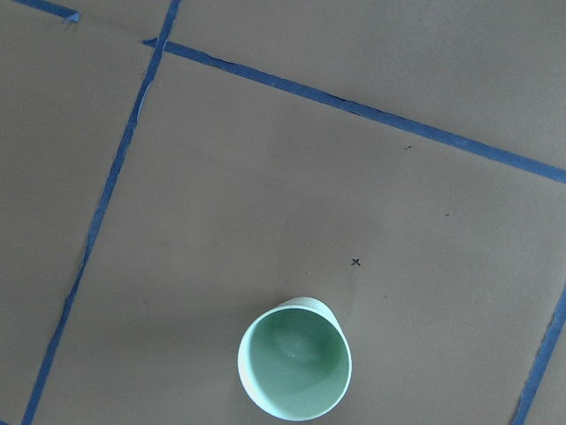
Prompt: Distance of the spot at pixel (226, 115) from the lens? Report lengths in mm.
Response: 366 mm or so.

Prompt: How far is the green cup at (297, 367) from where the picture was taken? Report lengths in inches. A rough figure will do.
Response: That's 13 in.

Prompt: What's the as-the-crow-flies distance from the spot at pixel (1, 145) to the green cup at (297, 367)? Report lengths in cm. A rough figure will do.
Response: 35 cm

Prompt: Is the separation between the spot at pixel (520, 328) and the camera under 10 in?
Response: Nope

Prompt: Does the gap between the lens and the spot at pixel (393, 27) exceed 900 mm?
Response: Nope

